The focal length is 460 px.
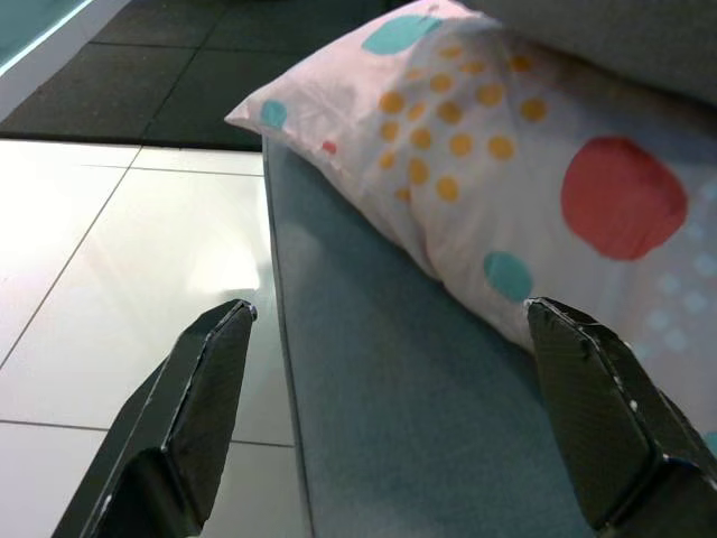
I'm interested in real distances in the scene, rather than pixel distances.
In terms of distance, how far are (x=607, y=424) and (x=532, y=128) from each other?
209mm

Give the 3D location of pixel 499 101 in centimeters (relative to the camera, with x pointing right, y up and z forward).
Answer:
(8.1, 9.6, 26.4)

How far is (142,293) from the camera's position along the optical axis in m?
0.802

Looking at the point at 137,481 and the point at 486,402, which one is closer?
the point at 137,481

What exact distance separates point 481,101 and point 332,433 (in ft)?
0.694

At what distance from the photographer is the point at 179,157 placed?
1.043m

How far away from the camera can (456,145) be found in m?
0.270

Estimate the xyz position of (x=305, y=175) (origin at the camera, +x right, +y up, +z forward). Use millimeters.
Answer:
(-42, 73, 365)

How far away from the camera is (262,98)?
0.377 metres

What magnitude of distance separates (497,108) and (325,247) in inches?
5.55

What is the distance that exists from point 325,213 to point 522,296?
0.156 m

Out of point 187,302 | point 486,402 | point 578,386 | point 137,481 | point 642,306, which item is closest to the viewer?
point 137,481

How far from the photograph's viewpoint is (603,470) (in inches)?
3.08

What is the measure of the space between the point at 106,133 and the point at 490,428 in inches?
44.65

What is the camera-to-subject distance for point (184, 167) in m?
1.019

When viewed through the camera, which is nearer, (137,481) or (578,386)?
(137,481)

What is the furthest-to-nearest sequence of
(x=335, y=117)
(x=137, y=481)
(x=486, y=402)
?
1. (x=335, y=117)
2. (x=486, y=402)
3. (x=137, y=481)

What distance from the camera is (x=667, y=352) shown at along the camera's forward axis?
20.6cm

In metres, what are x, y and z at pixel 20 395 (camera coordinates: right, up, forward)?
(-0.503, -0.191, 0.686)

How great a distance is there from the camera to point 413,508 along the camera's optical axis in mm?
238

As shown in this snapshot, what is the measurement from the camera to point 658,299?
0.211 metres

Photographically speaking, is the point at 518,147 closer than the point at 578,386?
No
